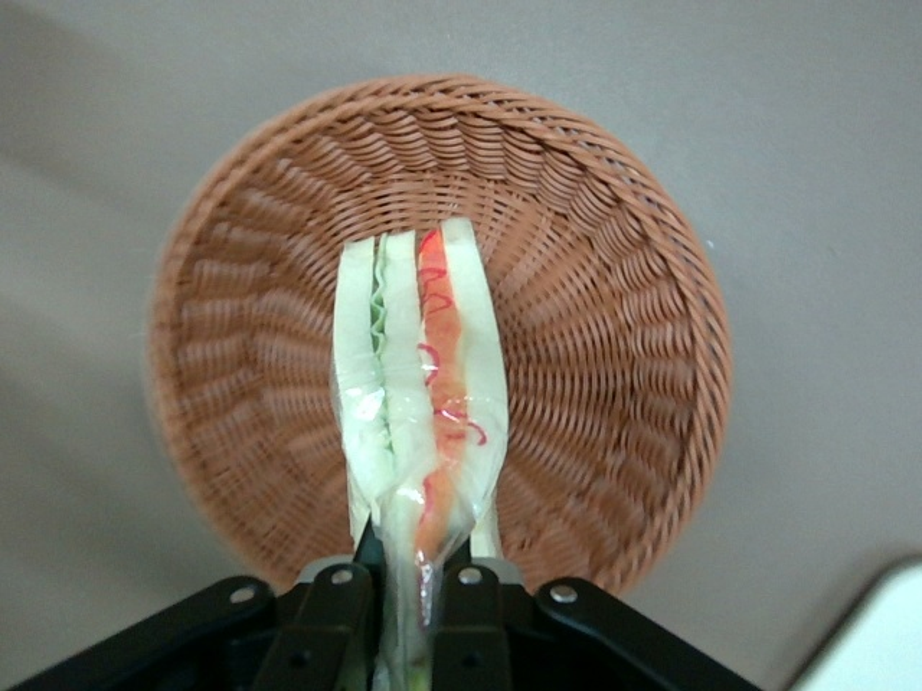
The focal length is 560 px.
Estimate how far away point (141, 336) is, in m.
0.35
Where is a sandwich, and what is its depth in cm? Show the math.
Pixel: (415, 386)
Edges: (347, 465), (506, 446)
Apparent size = √((506 - 347)² + (465 - 446)²) = 160 px
Actual size ≈ 4.0 cm
Depth = focal length × actual size / apparent size = 560 × 4.0 / 160 = 14.0 cm
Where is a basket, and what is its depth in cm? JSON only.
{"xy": [607, 290], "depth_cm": 29.7}
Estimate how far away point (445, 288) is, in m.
0.16
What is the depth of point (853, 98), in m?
0.28
